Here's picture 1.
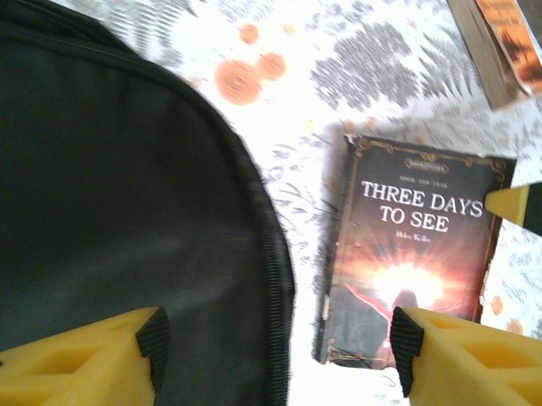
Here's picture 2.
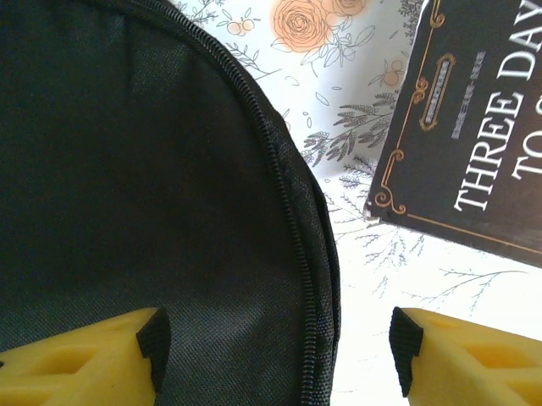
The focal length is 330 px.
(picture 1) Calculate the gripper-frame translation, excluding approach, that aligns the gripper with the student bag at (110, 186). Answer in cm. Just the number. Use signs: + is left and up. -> 9.3, 0.1
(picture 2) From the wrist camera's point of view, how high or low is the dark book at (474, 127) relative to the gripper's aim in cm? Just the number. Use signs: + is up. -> 3.6
